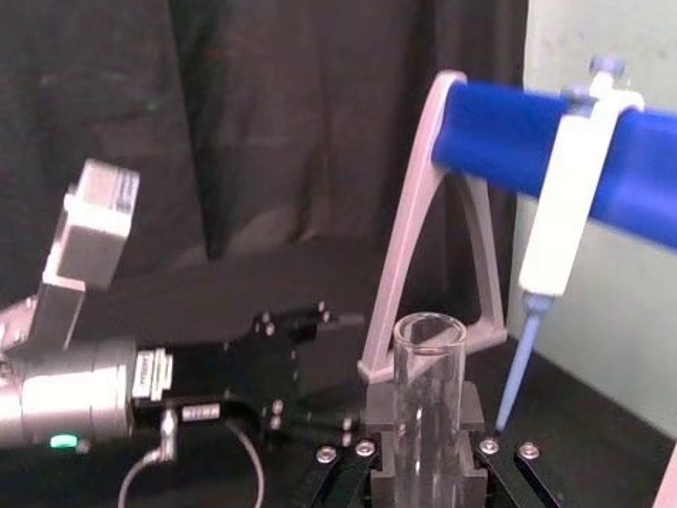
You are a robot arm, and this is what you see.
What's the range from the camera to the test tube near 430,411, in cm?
14.3 cm
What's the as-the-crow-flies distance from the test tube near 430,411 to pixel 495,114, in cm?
30.5 cm
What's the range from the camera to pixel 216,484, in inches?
16.8 in
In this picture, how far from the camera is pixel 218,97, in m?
0.723 m
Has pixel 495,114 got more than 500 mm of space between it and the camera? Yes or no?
No
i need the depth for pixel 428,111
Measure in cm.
45.3 cm
